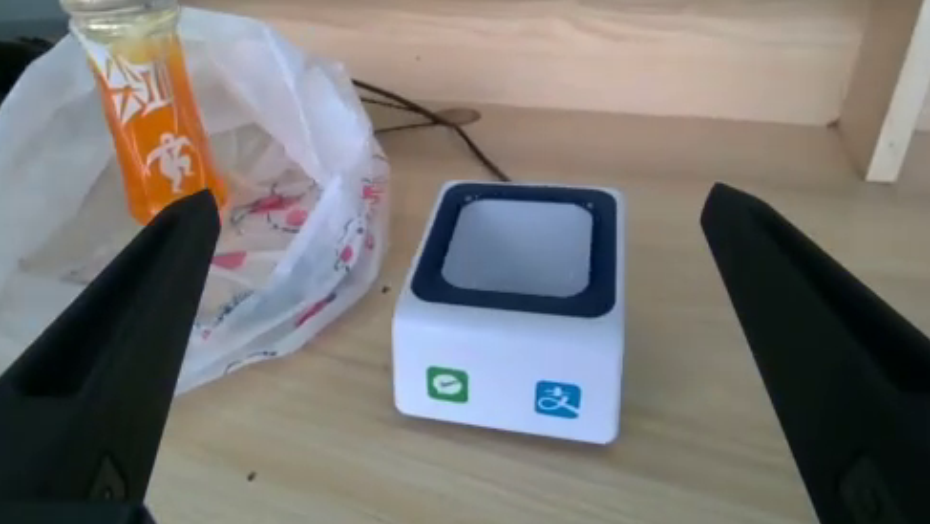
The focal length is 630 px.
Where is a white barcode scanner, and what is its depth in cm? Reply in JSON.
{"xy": [508, 310], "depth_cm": 27.0}
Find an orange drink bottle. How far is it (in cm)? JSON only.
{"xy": [147, 71], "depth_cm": 39.2}
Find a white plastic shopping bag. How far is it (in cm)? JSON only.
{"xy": [21, 289], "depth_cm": 39.1}
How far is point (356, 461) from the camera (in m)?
0.280
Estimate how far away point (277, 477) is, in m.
0.276
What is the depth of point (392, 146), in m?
0.583
